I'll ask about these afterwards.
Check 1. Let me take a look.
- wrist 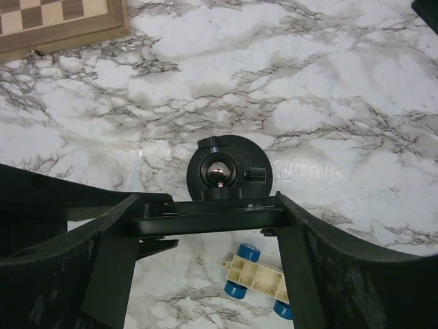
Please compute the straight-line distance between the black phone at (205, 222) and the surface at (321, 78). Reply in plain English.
Best guess: 12.6 inches.

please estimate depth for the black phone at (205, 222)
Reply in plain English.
Roughly 4.3 inches.

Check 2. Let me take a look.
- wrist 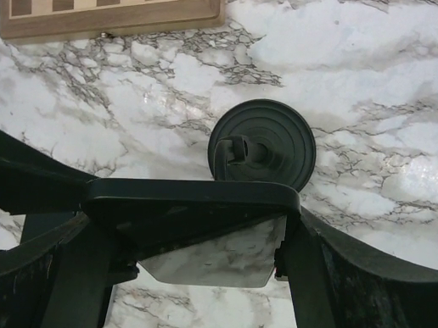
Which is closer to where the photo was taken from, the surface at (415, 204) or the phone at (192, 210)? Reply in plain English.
The phone at (192, 210), it seems.

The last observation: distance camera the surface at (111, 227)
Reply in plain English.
Roughly 4.8 inches from the viewpoint.

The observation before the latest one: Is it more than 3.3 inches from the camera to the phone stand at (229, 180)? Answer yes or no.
Yes.

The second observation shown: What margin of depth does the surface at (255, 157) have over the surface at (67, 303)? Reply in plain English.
It's 9.9 inches farther away.

